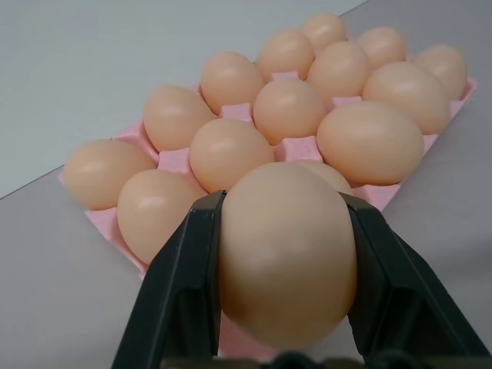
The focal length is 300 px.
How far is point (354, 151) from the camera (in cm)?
13.8
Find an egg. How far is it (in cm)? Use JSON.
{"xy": [98, 169], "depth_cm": 13.9}
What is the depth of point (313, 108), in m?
0.158
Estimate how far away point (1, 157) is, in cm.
20.6
